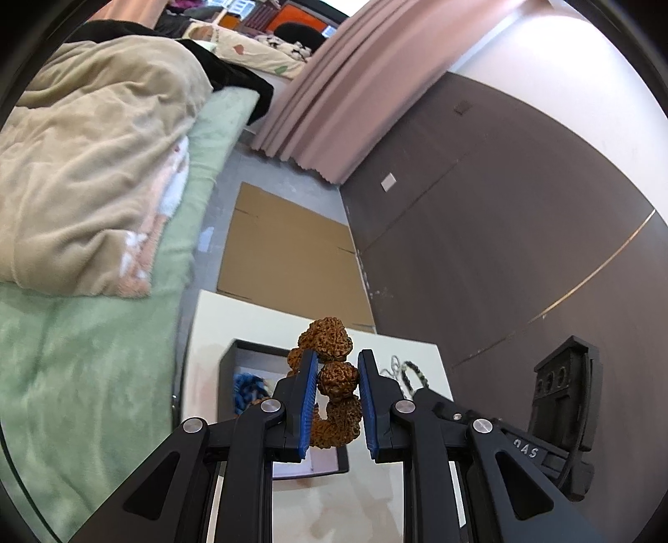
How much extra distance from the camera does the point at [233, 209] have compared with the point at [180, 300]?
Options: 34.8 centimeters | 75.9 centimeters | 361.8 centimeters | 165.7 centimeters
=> 75.9 centimeters
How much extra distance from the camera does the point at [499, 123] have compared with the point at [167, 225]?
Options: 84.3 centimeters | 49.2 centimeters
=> 49.2 centimeters
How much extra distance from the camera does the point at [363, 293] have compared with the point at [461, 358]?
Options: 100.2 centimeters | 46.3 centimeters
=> 46.3 centimeters
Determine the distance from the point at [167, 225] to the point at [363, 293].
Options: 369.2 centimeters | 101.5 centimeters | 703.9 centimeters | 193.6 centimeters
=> 101.5 centimeters
